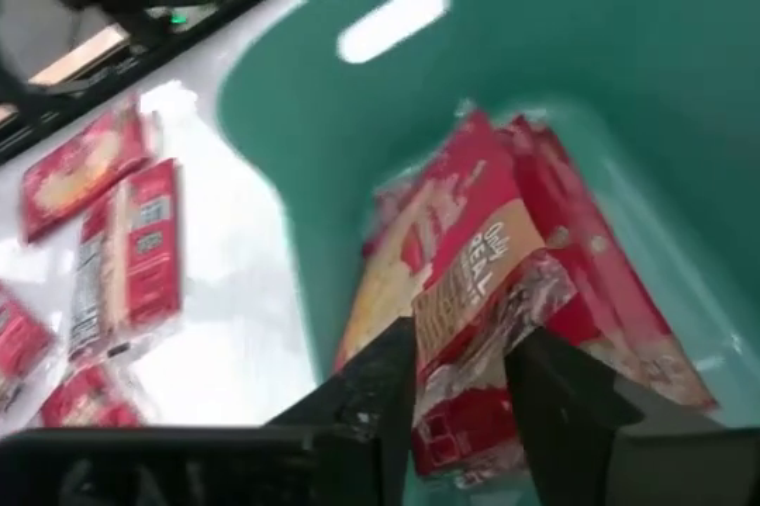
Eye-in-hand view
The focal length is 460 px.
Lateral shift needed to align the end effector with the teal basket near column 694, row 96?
I'd say 93 millimetres to the right.
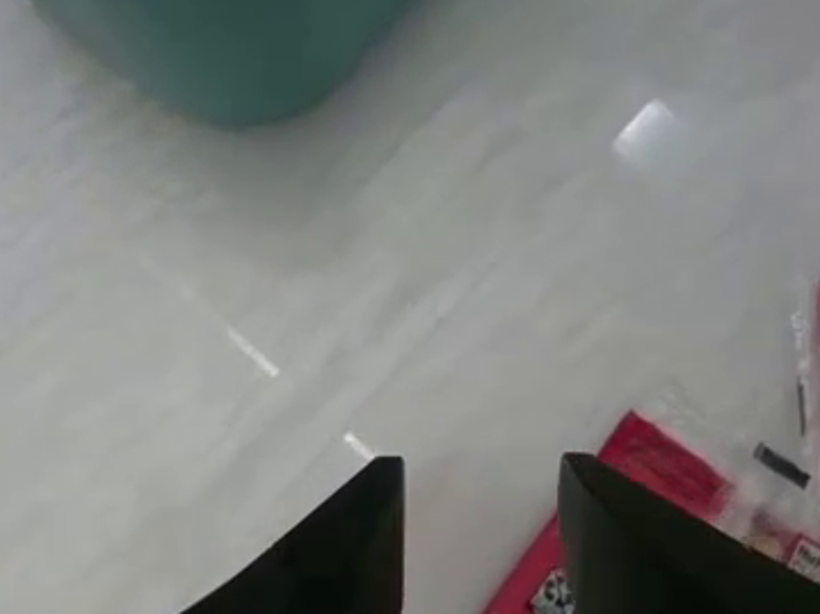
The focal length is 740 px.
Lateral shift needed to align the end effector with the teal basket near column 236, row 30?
I'd say 61 millimetres to the left.
